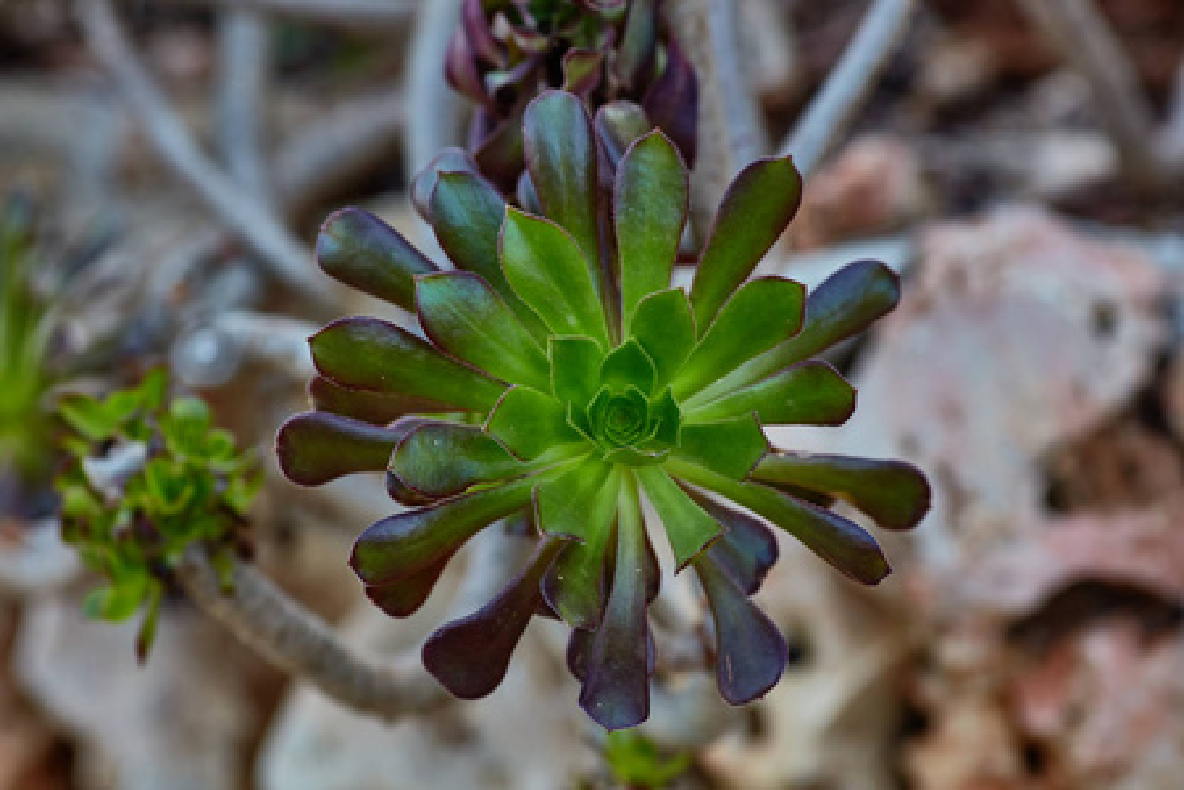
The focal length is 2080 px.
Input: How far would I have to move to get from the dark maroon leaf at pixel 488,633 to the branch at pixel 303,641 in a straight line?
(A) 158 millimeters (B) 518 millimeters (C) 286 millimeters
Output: (A) 158 millimeters
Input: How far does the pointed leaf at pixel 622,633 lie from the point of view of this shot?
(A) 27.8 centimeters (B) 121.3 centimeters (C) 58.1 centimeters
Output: (C) 58.1 centimeters
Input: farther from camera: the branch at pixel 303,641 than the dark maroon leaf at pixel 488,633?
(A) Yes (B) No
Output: (A) Yes
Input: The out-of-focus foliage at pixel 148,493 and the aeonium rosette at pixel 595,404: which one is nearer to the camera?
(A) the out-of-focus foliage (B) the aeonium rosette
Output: (B) the aeonium rosette
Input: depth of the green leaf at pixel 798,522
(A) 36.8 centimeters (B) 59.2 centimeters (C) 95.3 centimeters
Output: (B) 59.2 centimeters
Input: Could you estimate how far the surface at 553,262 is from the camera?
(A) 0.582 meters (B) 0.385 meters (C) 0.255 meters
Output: (A) 0.582 meters
